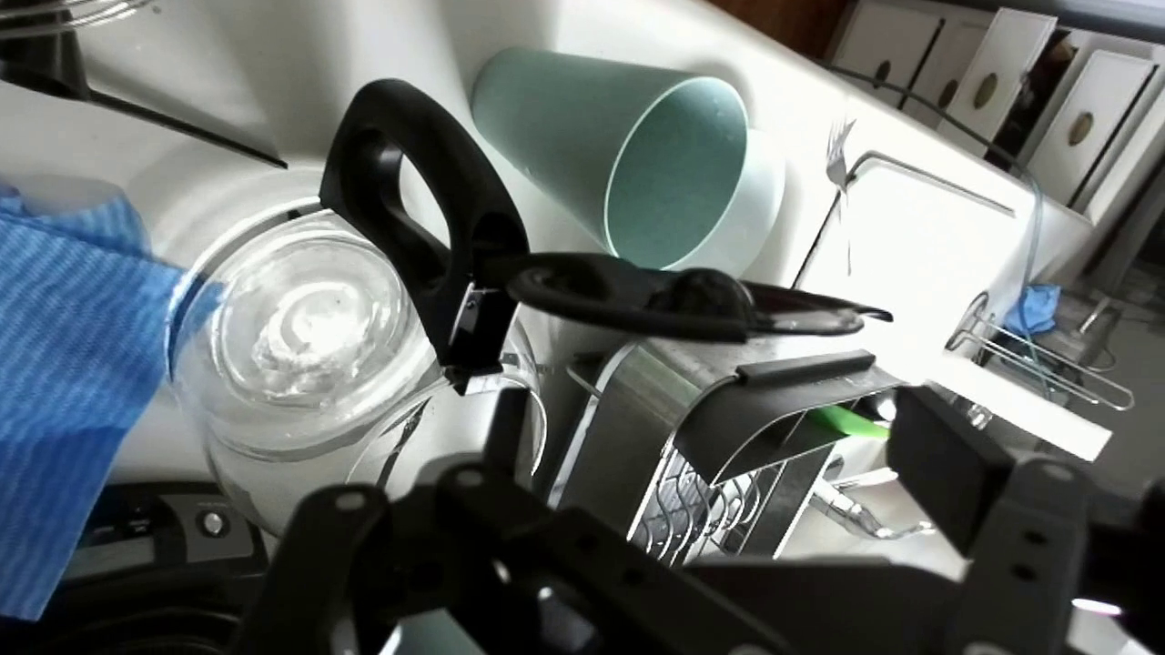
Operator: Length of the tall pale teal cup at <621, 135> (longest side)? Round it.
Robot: Approx. 5 inches.
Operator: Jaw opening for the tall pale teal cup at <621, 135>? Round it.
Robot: Approx. 3 inches.
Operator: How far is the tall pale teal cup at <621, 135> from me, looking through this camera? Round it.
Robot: Approx. 10 inches.
